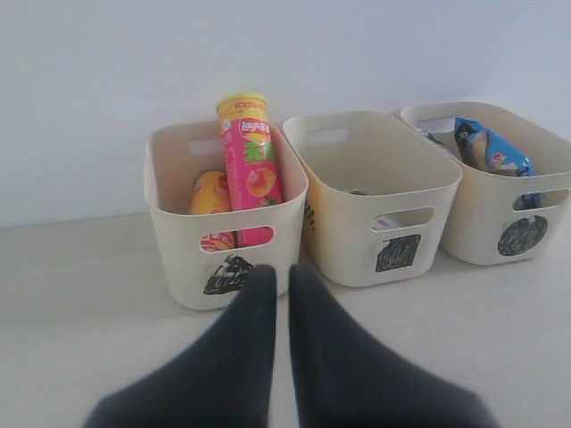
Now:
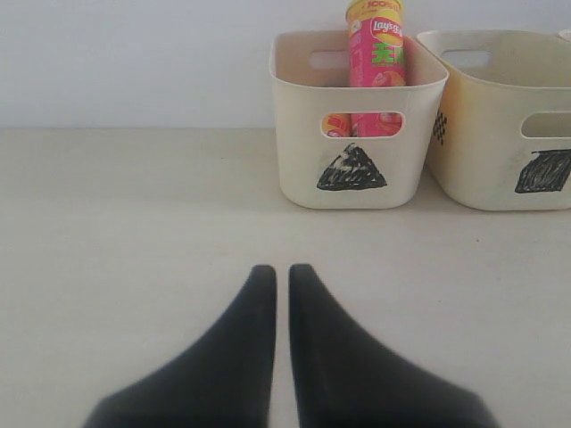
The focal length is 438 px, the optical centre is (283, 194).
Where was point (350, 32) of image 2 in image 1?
[221, 128]
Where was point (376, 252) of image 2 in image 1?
hidden
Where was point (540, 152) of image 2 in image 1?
[390, 240]
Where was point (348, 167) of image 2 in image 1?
[231, 273]
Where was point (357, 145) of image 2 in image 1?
[236, 255]
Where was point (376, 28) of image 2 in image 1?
[244, 128]
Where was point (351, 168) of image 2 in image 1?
[233, 273]
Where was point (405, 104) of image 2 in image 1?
[273, 219]
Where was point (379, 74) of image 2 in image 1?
[252, 172]
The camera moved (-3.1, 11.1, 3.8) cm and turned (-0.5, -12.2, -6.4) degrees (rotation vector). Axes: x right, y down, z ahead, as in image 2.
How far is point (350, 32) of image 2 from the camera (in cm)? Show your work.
Same point in image 1: (221, 128)
Lens distortion: small
Without the rotation = (221, 128) rotated by (0.5, 12.2, 6.4) degrees = (322, 123)
Shift in y = 123 - 32 = 91 px
Pixels from centre = 123 - 194 = -71 px
Depth = (focal length * move down - pixels from centre * move ahead) / shift = (438 * 11.1 - (-71) * 3.8) / 91 = (4861.8 - (-269.8)) / 91 = 5131.6 / 91 = 56.4 cm
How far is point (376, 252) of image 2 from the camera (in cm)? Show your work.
Same point in image 1: hidden, so can't triangulate
Depth ~ 43.9 cm
